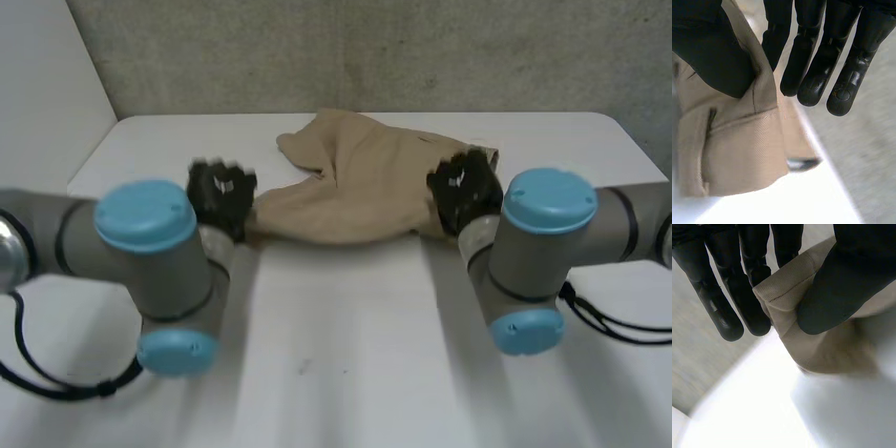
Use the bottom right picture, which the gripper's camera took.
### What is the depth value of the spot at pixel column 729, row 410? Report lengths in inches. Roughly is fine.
approximately 16 in

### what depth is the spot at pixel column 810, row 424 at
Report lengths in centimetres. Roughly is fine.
approximately 22 cm

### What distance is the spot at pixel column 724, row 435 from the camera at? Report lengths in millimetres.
approximately 349 mm

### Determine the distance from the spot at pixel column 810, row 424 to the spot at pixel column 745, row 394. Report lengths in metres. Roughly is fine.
approximately 0.22 m

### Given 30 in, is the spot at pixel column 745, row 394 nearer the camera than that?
yes

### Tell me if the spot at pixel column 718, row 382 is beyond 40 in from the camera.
no

